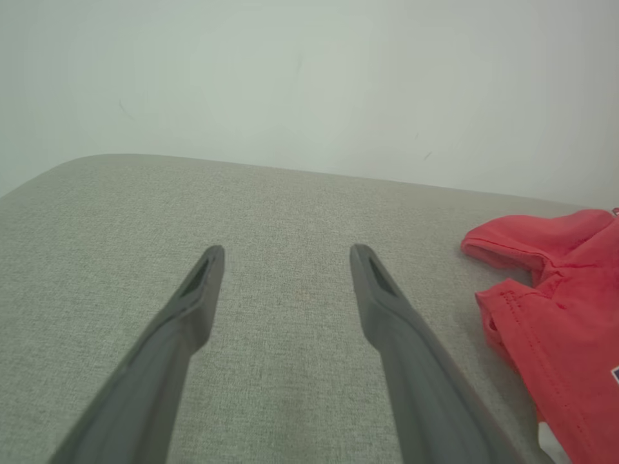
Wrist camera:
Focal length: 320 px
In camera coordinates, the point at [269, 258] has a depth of 26 centimeters.
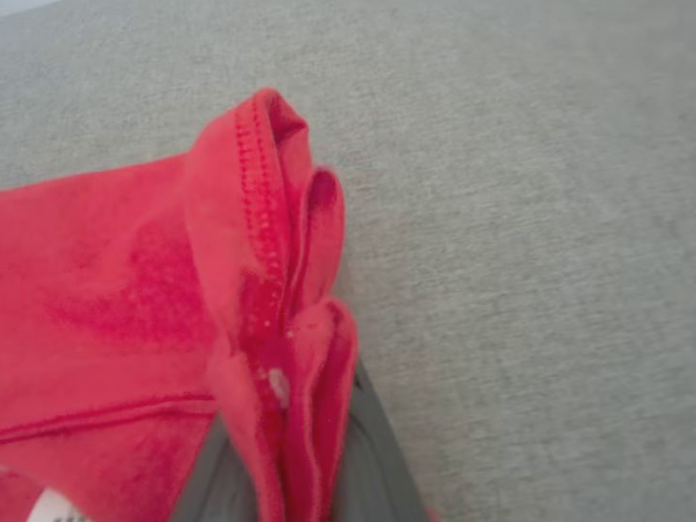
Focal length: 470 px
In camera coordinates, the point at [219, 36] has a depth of 22 centimeters.
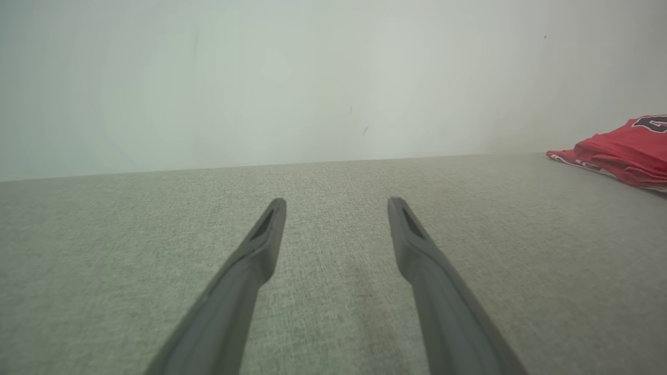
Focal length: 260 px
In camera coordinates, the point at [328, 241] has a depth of 14 centimeters.
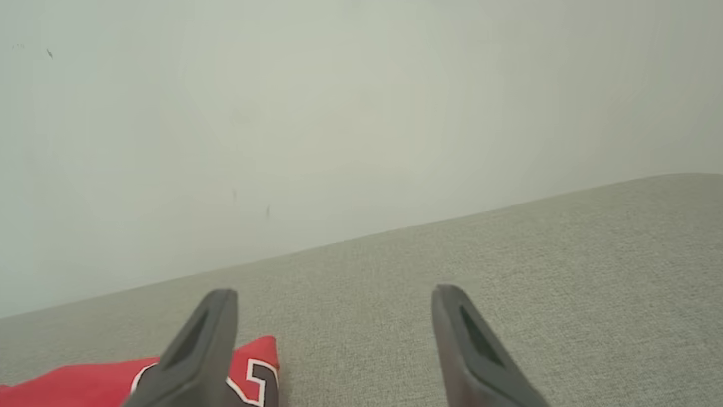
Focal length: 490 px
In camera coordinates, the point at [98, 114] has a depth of 60 centimeters.
